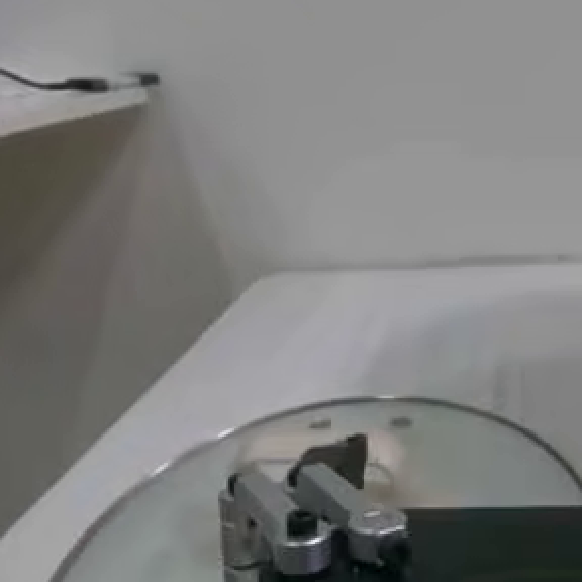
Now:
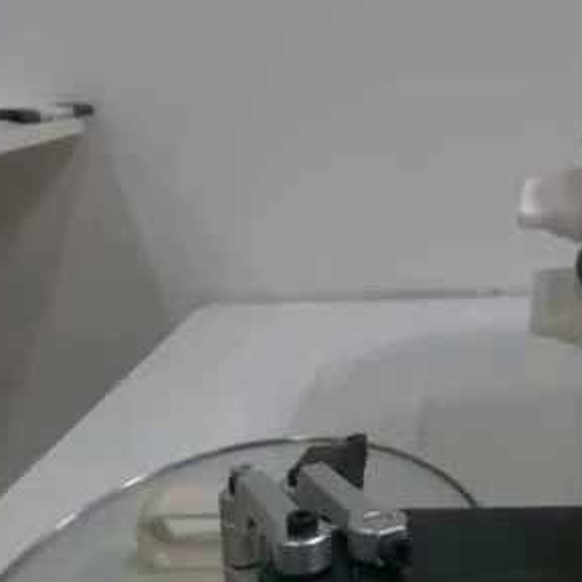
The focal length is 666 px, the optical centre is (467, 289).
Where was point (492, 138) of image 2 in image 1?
[557, 96]
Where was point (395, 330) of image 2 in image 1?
[461, 293]
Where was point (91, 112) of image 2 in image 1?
[157, 81]
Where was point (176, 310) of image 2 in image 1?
[239, 278]
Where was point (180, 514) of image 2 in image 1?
[274, 458]
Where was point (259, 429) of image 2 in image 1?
[334, 388]
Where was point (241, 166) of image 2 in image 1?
[303, 132]
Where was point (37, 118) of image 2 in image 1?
[105, 87]
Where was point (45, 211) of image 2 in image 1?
[112, 181]
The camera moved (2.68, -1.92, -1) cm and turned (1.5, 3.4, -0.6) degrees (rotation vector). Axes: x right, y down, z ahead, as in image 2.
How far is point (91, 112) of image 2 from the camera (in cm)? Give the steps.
Match in image 1: (157, 81)
Lens distortion: small
Without the rotation = (157, 81) rotated by (-1.5, -3.4, 0.6) degrees = (112, 91)
Disparity in x = 112 - 91 = 21 px
Pixels from centre = 112 - 467 = -355 px
Depth = (focal length * move right - pixels from centre * move ahead) / disparity = (666 * 2.68 - (-355) * (-1)) / 21 = (1784.88 - 355) / 21 = 1429.88 / 21 = 68.1 cm
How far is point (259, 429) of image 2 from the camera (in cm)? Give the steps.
Match in image 1: (334, 388)
Lens distortion: small
Without the rotation = (334, 388) rotated by (-1.5, -3.4, 0.6) degrees = (291, 406)
Disparity in x = 291 - 259 = 32 px
Pixels from centre = 291 - 467 = -176 px
Depth = (focal length * move right - pixels from centre * move ahead) / disparity = (666 * 2.68 - (-176) * (-1)) / 32 = (1784.88 - 176) / 32 = 1608.88 / 32 = 50.3 cm
